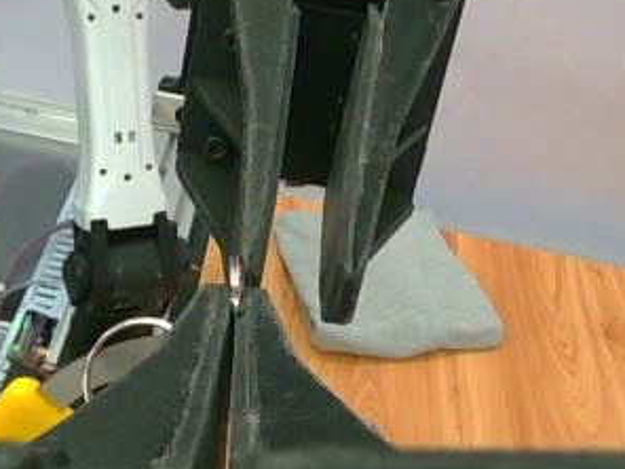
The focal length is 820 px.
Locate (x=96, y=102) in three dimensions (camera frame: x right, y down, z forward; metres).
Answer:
(-0.152, -0.093, 0.567)

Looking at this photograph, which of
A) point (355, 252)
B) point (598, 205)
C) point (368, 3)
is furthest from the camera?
point (598, 205)

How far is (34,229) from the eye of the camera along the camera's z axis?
0.792 meters

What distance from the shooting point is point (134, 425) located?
3.30 inches

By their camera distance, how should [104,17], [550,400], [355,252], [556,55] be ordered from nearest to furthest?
[355,252]
[104,17]
[550,400]
[556,55]

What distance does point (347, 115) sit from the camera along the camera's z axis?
0.206 meters

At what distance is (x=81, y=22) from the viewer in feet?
1.805

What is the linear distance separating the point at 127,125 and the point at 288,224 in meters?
0.306

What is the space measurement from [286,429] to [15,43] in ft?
2.871

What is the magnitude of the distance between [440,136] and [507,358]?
25.8 cm

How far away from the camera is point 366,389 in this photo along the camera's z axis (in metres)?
0.742

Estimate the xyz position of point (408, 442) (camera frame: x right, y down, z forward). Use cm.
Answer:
(8.1, 17.7, 71.3)

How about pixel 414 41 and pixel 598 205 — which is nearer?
pixel 414 41

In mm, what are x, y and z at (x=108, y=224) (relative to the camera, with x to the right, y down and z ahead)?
(-149, -7, 592)

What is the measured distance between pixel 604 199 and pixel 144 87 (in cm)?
59.9

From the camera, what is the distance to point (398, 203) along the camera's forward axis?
229 millimetres

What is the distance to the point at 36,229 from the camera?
2.601 ft

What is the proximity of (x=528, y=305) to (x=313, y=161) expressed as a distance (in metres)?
0.689

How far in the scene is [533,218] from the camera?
986mm

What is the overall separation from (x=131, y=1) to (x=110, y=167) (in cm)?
11.9

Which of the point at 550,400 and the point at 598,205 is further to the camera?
the point at 598,205

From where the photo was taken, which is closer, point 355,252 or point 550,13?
point 355,252

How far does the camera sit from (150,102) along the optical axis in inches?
23.28
